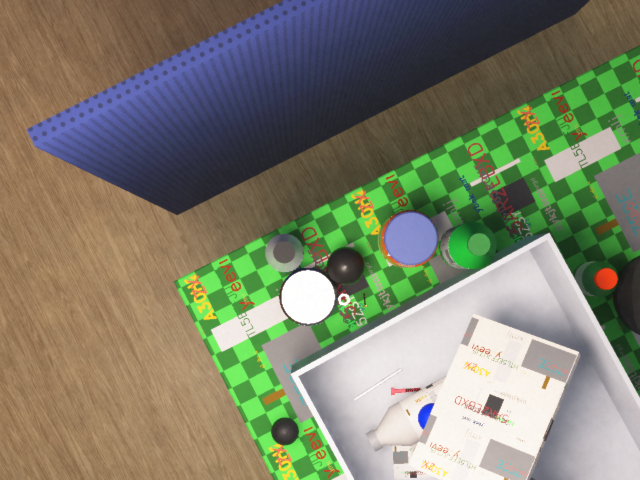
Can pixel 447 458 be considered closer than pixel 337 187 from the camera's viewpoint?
Yes

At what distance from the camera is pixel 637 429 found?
5.954 ft

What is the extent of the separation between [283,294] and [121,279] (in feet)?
3.351

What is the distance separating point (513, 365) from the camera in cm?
174.7

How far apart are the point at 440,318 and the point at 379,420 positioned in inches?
6.94

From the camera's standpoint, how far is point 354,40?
1651 mm

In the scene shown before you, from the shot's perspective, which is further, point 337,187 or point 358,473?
point 337,187

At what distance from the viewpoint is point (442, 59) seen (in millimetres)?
2389

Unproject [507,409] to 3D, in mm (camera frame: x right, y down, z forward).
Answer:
(255, 231, 1729)

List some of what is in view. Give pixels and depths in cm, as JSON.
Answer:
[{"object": "can", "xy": [308, 296], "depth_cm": 185.4}, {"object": "jar", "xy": [408, 239], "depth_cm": 178.1}]

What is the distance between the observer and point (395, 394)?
1.884 metres

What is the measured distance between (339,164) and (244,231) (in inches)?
10.14

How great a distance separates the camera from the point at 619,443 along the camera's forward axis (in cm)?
188.7

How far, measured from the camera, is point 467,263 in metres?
1.748

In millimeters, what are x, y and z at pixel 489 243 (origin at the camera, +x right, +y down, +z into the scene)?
(227, 5, 1701)

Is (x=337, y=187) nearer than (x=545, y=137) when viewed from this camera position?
No

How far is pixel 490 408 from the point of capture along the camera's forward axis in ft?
5.698

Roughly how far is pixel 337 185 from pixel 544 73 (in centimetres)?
52.5
